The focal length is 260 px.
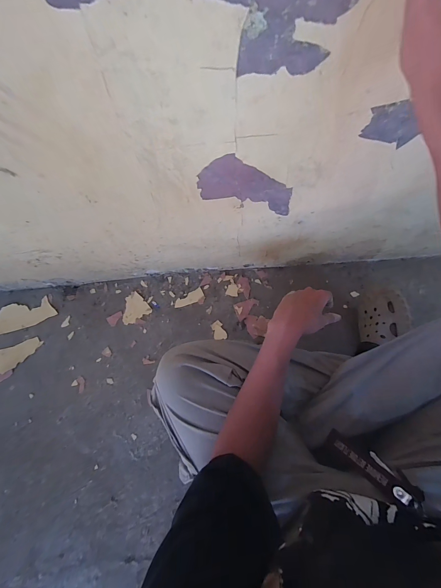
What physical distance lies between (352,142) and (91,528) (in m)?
0.89

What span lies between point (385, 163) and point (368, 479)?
494mm

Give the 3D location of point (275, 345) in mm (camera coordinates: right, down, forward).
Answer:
(87, 82, 419)

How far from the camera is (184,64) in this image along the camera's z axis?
25.0 centimetres

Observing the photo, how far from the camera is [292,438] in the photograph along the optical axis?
0.48 metres

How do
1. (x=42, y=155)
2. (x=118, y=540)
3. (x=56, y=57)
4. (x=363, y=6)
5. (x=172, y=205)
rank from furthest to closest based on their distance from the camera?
(x=118, y=540), (x=172, y=205), (x=42, y=155), (x=56, y=57), (x=363, y=6)

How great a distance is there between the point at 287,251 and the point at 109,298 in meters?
0.51

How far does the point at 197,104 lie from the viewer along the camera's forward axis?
28.8 cm

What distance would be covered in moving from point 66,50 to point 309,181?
333mm

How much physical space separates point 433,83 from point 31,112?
37.8 cm

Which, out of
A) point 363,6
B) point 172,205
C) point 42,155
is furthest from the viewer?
point 172,205

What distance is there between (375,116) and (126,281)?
66.2 centimetres

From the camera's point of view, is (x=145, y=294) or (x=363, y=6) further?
(x=145, y=294)

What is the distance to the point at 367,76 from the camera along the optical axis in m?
0.27

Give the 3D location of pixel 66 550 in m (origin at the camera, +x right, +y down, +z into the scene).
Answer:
(-0.339, 0.566, 0.581)

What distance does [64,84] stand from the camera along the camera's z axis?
26.0 cm

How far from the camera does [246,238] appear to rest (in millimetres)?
574

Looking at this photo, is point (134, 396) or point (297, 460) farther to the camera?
point (134, 396)

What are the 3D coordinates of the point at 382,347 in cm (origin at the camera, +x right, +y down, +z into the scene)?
(31.0, 10.3, 50.6)

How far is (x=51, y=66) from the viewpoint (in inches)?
9.63

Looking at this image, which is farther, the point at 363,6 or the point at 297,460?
the point at 297,460

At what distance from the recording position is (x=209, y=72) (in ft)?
0.85

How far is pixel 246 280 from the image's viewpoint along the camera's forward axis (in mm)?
734
